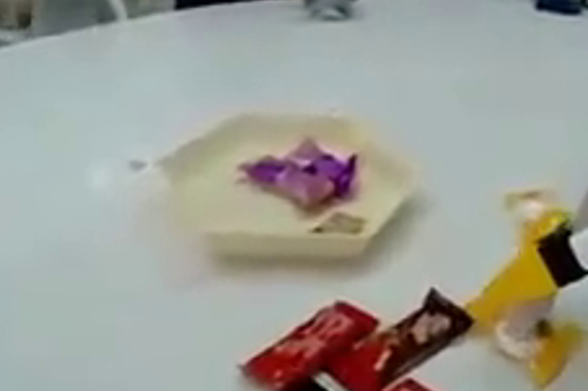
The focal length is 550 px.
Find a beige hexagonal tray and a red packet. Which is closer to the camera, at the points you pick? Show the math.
Beige hexagonal tray: at (203, 169), depth ≈ 46.7 cm
Red packet: at (340, 324), depth ≈ 32.5 cm
Compare the depths: 32.5 < 46.7
Answer: red packet
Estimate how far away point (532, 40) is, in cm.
100.5
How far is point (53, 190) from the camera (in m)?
0.438
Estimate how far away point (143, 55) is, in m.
0.756
